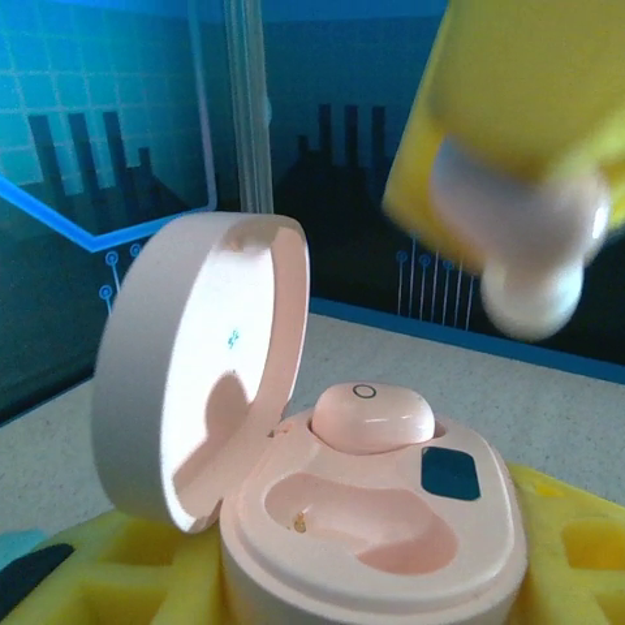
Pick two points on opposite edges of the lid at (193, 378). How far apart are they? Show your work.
True span ≈ 3.6 cm
Edge pixels: (158, 519), (234, 214)
Apparent span = sqrt((234 - 158)^2 + (519 - 214)^2) = 314 px
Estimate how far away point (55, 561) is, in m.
0.06
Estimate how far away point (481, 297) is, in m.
0.72
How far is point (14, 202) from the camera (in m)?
0.52
